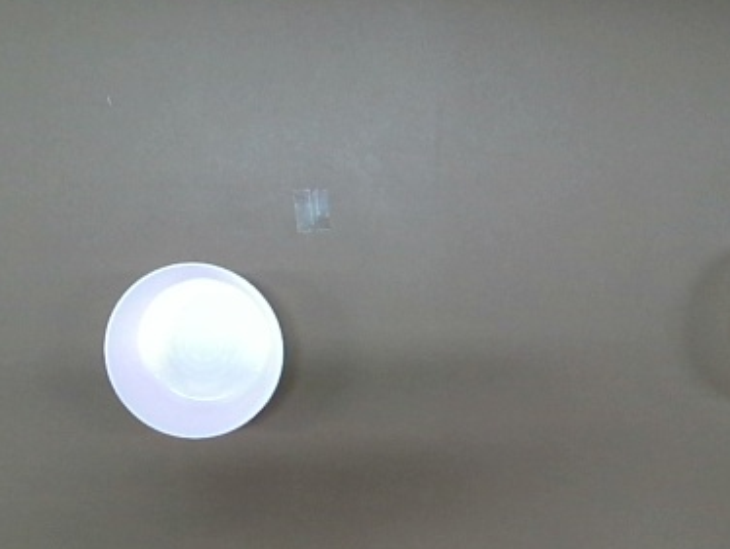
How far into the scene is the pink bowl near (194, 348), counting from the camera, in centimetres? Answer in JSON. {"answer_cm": 55.2}
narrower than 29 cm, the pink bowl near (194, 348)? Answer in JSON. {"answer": true}
